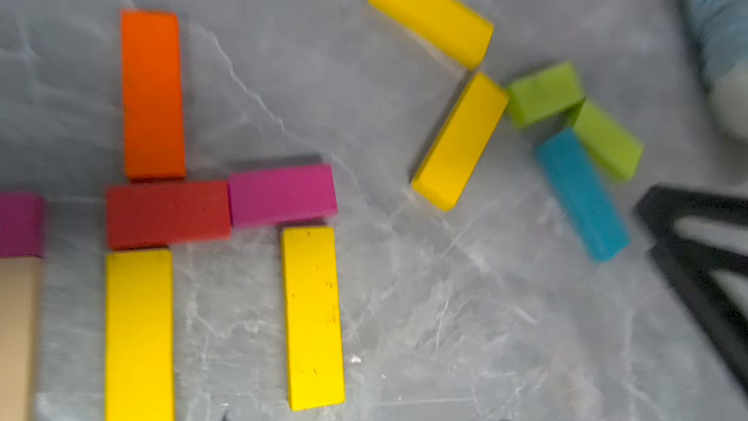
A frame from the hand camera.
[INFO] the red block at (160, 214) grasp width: 31 mm
